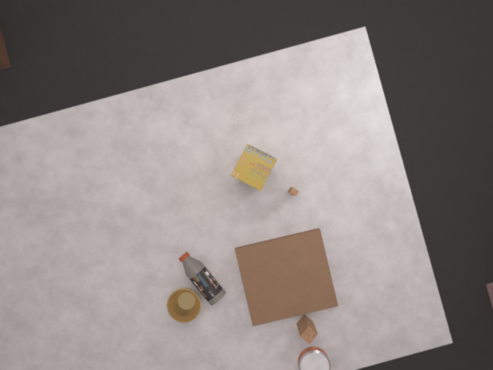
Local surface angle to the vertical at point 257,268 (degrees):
90
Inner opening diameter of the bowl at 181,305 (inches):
3
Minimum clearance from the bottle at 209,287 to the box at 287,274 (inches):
2
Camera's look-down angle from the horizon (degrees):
89
